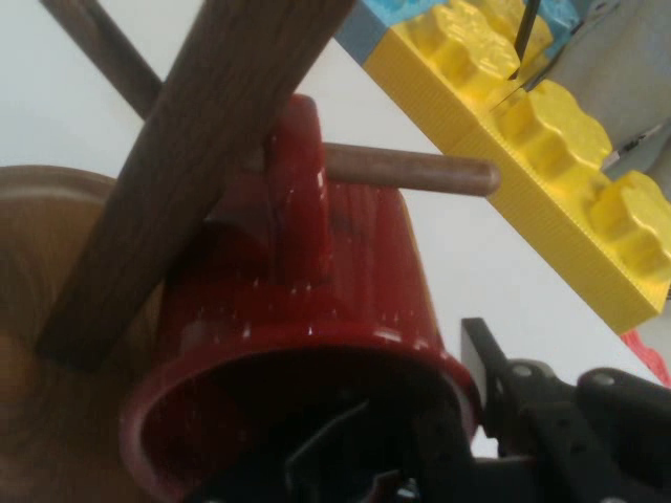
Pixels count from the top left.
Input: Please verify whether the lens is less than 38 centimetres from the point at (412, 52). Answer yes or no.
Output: no
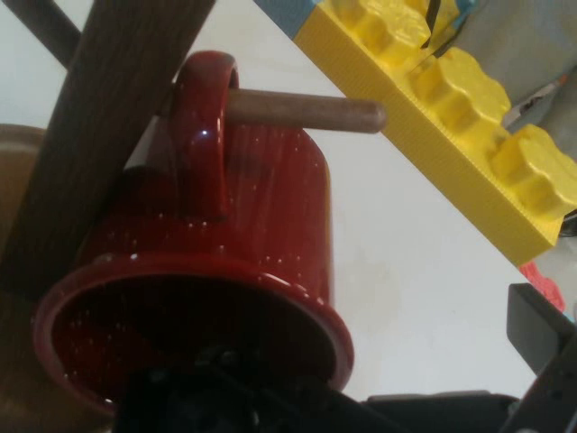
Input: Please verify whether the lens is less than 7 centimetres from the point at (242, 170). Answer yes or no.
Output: no
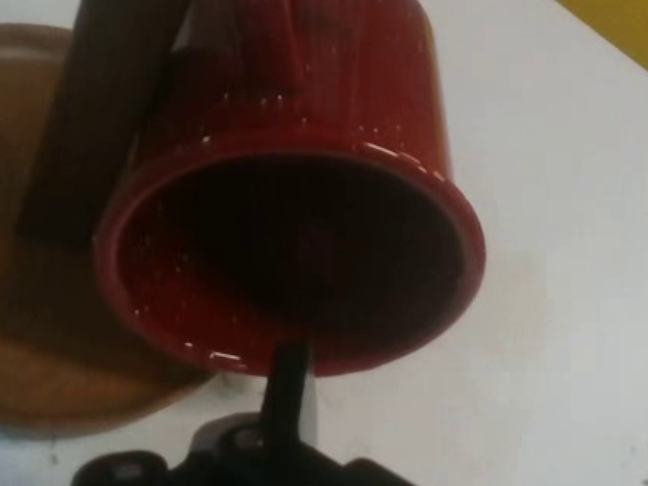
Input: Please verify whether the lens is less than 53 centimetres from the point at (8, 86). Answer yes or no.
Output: yes
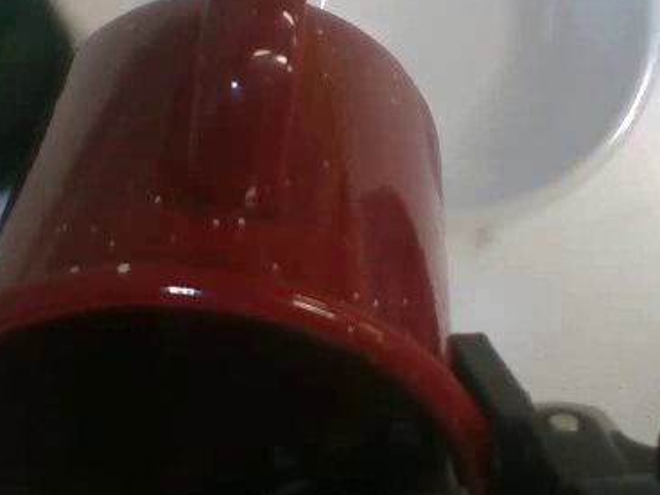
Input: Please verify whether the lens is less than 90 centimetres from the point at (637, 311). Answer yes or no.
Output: yes
